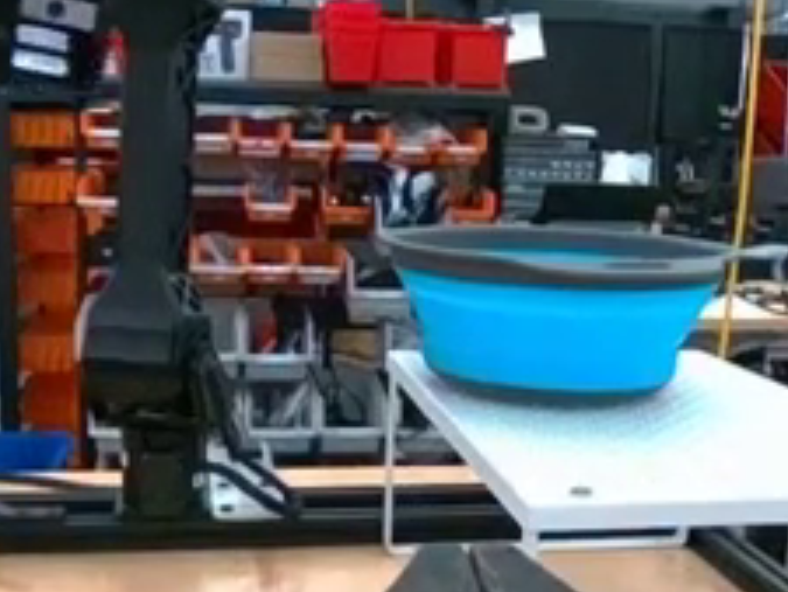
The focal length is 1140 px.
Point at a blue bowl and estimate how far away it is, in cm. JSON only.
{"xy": [562, 306], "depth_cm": 55.4}
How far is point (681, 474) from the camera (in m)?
0.480
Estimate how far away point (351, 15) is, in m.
2.209
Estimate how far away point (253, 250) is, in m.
2.341
